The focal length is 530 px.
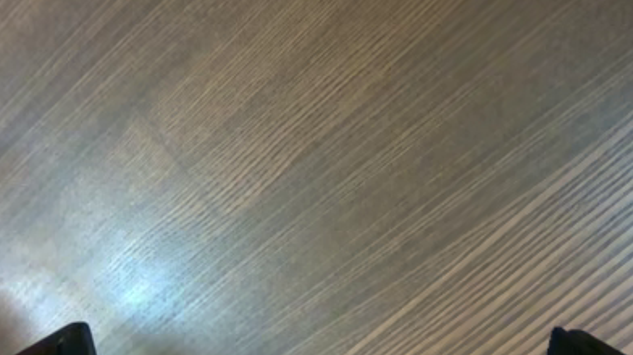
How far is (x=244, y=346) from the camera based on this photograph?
1.226 ft

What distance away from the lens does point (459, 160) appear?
1.085 feet

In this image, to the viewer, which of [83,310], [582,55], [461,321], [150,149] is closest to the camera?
[582,55]

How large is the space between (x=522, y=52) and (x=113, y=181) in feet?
0.945

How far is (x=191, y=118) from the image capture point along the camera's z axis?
14.16 inches

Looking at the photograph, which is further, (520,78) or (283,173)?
(283,173)

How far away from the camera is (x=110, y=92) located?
368 millimetres

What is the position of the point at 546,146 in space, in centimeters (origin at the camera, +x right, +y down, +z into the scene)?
(14.3, -2.0, 32.0)

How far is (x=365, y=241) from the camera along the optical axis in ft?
1.143

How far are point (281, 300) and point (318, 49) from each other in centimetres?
17.2

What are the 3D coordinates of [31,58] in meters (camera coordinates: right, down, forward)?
(-0.203, -0.085, 0.376)

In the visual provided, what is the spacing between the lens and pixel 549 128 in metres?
0.318

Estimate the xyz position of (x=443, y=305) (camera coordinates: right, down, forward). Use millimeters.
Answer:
(84, 84, 344)

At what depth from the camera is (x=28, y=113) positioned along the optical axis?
382 millimetres

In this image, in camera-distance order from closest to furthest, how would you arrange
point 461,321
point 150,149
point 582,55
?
point 582,55 → point 461,321 → point 150,149

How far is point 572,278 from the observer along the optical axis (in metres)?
0.327

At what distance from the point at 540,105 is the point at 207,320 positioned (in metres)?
0.266

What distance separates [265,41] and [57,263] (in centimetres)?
22.5

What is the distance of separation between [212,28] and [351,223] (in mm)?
160

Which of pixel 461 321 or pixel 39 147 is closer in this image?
pixel 461 321

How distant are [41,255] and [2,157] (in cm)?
7.8

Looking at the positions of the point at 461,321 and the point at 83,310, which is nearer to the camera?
the point at 461,321

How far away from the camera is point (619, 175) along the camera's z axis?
31.4 cm
